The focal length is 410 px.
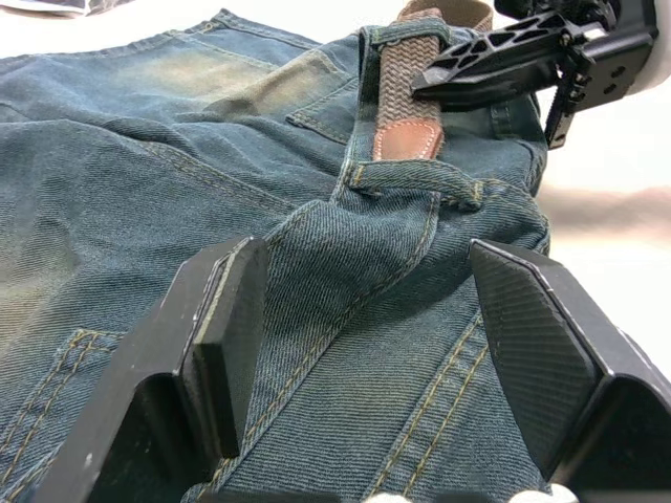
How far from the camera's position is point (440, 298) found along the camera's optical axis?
16.4 centimetres

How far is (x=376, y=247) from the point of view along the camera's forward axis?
0.149m

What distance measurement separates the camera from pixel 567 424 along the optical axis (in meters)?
0.061

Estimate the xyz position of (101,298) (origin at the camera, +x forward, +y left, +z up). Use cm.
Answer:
(15.9, 8.9, -1.9)

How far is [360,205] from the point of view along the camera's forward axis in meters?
0.177

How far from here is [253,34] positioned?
39.5 centimetres

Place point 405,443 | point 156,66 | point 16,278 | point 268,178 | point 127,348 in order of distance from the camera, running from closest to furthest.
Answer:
point 127,348 → point 405,443 → point 16,278 → point 268,178 → point 156,66

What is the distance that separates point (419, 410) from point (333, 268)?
5.6cm

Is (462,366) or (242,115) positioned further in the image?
(242,115)

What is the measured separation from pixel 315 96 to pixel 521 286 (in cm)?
25.5

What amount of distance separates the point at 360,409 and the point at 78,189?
174 millimetres

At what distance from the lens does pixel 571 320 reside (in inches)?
2.42

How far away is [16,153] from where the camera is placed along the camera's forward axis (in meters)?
0.216

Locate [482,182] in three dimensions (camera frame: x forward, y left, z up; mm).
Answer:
(168, -62, 27)

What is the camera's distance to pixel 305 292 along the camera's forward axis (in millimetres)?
150

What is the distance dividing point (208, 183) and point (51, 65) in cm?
20.2

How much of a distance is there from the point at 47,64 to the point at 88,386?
28.5 centimetres

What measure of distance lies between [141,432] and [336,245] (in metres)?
0.100

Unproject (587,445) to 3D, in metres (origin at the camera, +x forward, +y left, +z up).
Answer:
(0.062, -0.039, -0.030)

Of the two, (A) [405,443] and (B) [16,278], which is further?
(B) [16,278]

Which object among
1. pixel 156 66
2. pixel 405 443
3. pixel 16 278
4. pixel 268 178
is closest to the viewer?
pixel 405 443

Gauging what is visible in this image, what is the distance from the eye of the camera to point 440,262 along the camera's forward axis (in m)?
0.157

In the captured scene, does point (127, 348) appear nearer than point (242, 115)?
Yes
